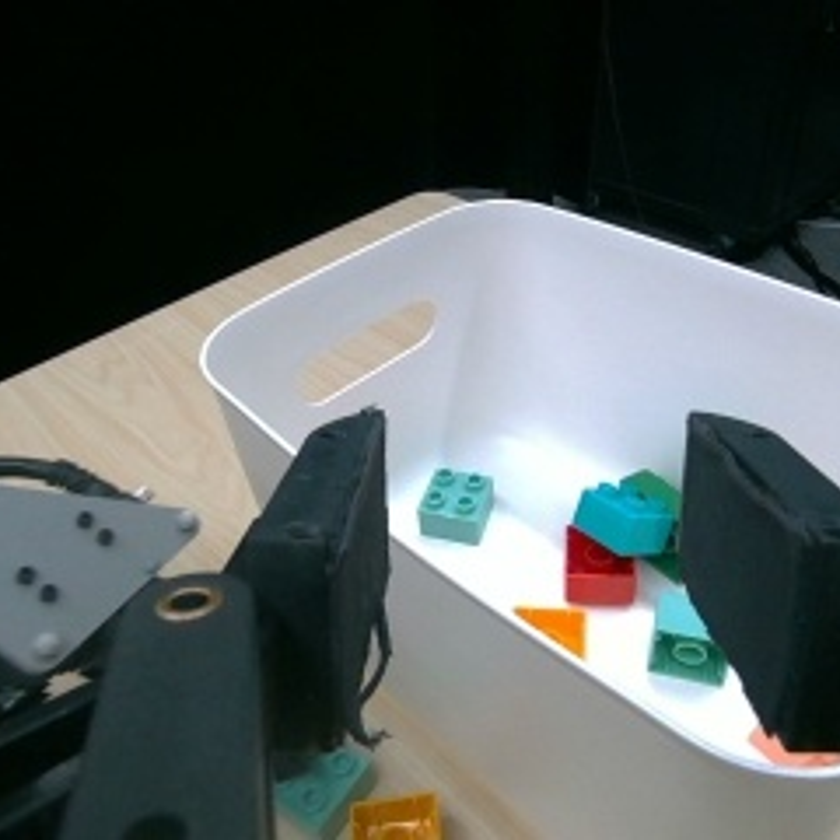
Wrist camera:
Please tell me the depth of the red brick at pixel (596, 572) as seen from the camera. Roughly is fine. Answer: 347mm.
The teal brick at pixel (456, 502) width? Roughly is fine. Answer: 35mm.
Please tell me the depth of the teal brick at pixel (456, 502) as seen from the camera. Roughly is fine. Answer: 380mm.
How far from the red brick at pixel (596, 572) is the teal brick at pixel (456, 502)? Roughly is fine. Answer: 78mm.
